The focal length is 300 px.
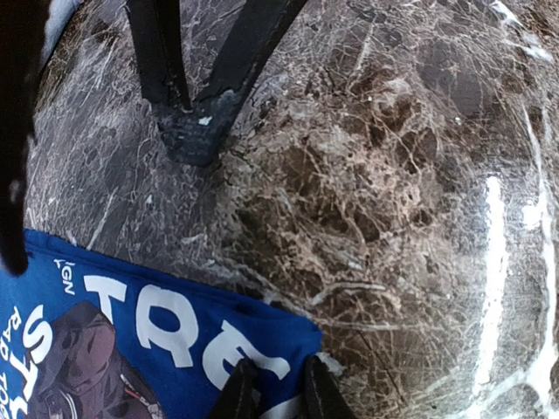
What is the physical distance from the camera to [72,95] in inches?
7.27

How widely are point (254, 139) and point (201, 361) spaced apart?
88mm

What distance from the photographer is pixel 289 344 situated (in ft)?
0.285

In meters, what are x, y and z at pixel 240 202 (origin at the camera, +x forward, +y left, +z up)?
(0.117, 0.012, 0.003)

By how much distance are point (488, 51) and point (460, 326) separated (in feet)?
0.378

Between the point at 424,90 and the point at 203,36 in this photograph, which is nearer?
the point at 424,90

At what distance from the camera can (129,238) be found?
0.133m

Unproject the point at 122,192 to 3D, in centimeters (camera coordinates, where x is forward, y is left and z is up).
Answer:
(14.0, 7.6, 0.9)

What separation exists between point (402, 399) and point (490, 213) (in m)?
0.072

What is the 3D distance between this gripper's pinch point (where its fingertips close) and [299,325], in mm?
18

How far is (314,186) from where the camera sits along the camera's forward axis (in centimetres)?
10.9

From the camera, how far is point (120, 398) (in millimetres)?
94

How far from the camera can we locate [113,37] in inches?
7.26

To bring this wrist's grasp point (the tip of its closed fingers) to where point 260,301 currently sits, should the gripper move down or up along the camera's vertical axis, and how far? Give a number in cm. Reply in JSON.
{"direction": "up", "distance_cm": 2.1}

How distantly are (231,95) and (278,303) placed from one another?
0.235 feet

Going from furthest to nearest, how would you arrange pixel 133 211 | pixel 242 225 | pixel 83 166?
pixel 83 166 → pixel 133 211 → pixel 242 225

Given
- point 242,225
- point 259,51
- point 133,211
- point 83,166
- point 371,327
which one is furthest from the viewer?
point 83,166

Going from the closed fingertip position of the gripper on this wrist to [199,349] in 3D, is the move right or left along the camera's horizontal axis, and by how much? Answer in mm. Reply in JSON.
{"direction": "left", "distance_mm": 27}

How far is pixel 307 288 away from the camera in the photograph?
4.02 inches

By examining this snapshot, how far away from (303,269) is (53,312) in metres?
0.125

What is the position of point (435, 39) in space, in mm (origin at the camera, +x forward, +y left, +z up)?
(104, -72, 76)

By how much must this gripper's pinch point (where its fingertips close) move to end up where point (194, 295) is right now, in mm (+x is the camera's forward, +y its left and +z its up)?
(6, 29, 25)

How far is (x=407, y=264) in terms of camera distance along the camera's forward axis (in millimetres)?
93

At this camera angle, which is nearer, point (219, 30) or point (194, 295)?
point (194, 295)

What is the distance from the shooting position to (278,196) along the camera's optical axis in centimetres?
11.3

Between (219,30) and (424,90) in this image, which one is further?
(219,30)

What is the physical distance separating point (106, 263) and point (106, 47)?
0.169m
